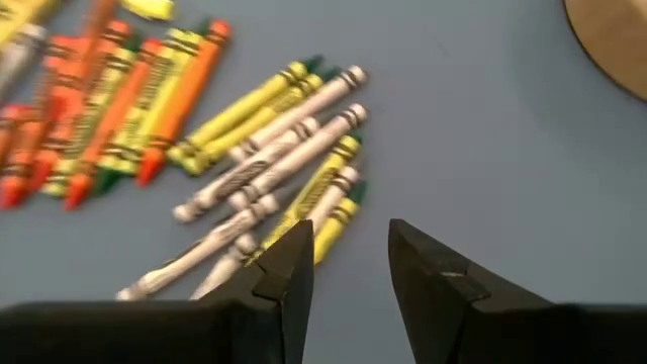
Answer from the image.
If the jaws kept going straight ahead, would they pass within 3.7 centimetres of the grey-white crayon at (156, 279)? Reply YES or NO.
NO

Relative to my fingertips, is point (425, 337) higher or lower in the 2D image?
Point (425, 337) is lower in the 2D image.

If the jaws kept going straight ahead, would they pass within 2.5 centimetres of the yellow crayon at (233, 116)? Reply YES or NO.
NO

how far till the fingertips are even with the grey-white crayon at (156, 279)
Around 2.3 centimetres forward.

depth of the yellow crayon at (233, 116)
16.1 centimetres or so.

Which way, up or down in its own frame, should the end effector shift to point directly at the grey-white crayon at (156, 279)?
Move down.

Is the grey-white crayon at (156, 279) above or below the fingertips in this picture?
In the picture, the grey-white crayon at (156, 279) is below the fingertips.

